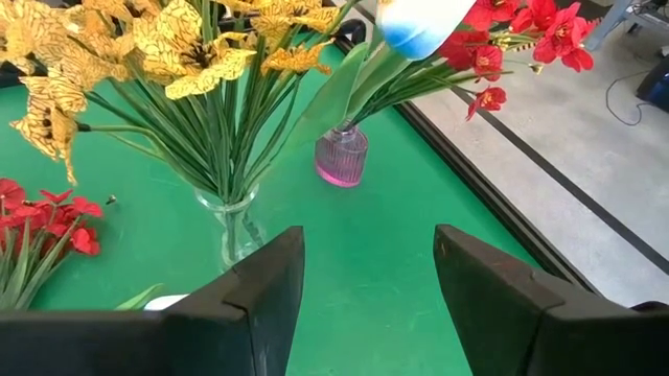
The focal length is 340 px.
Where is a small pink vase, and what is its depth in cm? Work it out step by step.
Position in the image: (342, 157)
Edge pixels: (314, 149), (365, 159)
Span in the image = sqrt((365 - 314)^2 + (159 - 149)^2) = 52 px
Physical span ≈ 6.8 cm
Distance from the camera = focal length * physical span / span in the image = 340 * 6.8 / 52 = 44.5 cm
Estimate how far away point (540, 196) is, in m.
1.722
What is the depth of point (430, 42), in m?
0.145
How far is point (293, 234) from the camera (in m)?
0.094
